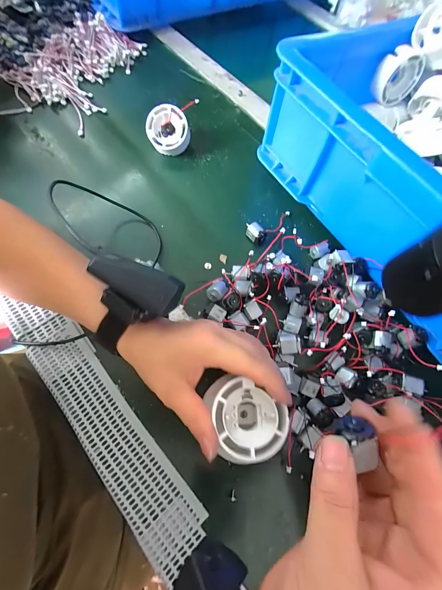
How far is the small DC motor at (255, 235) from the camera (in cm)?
32.8
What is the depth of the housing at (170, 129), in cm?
36.0
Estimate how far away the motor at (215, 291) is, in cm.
28.9
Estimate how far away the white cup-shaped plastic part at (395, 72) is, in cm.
32.9
